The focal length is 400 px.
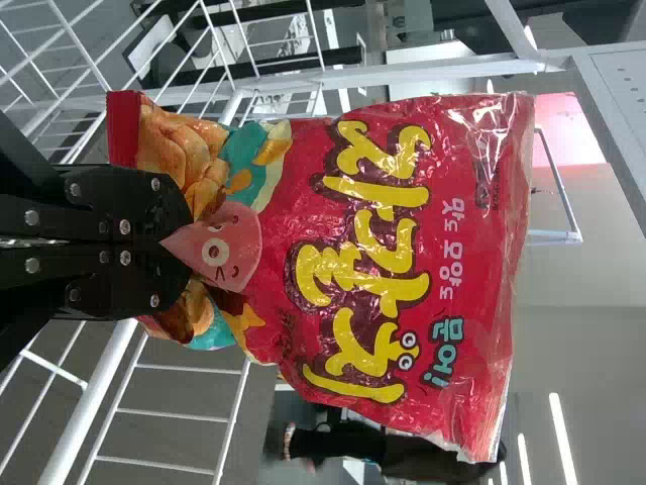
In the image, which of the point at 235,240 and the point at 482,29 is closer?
the point at 235,240

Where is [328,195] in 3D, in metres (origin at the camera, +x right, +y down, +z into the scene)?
(0.000, -0.018, 0.161)

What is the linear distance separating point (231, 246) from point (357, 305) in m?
0.056

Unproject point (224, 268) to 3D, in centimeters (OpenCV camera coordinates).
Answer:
(-4.0, 1.1, 15.5)

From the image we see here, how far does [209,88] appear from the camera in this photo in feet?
1.505

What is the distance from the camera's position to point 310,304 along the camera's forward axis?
0.530 ft

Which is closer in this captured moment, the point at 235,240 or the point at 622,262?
the point at 235,240

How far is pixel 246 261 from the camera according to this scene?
0.157 meters

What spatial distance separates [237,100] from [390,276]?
34.8 centimetres

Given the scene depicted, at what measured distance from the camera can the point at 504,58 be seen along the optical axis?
0.387m

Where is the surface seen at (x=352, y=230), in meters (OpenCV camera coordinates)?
(0.010, -0.004, 0.163)

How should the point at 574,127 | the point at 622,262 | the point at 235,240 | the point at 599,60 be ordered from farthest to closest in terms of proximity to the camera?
the point at 574,127, the point at 622,262, the point at 599,60, the point at 235,240

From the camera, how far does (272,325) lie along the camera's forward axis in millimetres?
168

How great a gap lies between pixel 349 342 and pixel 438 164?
0.084m

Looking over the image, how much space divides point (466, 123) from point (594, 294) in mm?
1354

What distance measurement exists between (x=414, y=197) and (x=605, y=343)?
1577 millimetres

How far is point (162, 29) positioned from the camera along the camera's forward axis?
176.7 cm

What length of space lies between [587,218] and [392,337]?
1583 mm

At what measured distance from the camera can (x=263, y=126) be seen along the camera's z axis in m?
0.193

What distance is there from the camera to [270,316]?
0.167m

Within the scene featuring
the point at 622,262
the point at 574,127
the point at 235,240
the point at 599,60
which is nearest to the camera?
the point at 235,240

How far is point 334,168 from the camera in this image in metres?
0.162

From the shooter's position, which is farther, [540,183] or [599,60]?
[540,183]
